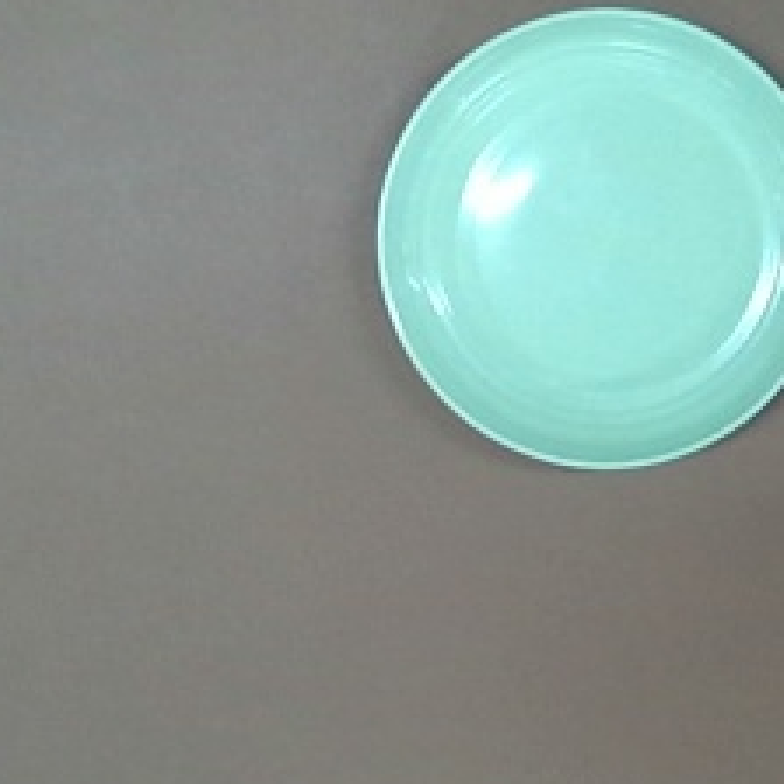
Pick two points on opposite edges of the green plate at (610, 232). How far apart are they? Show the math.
True size ≈ 20.0 cm
Opposite edges: (607, 8), (607, 467)
Size in pixels = 467 - 8 = 459 px
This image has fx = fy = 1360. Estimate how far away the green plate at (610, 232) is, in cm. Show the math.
Depth = focal length × true size / size in pixels = 1360 × 20.0 / 459 = 59.3 cm
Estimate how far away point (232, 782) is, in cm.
66.0
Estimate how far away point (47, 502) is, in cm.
64.4
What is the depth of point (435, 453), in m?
0.634
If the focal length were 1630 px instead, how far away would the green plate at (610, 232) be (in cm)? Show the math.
Depth = focal length × true size / size in pixels = 1630 × 20.0 / 459 = 71.0 cm
